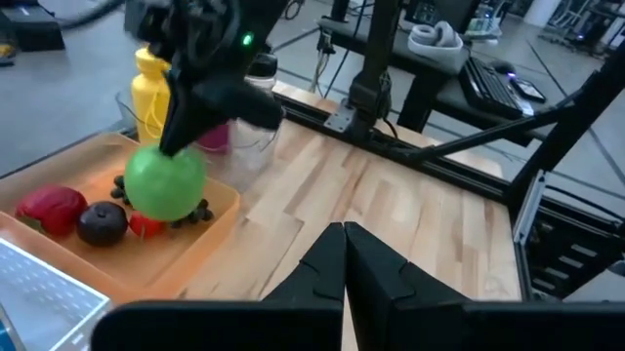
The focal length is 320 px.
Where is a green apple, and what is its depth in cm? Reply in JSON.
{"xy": [166, 179], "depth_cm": 30.4}
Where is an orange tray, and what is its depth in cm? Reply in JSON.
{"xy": [135, 271], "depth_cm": 40.0}
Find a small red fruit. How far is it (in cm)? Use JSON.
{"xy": [51, 208], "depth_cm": 38.3}
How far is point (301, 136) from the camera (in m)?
0.728
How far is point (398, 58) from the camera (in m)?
0.932
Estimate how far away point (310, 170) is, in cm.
63.9
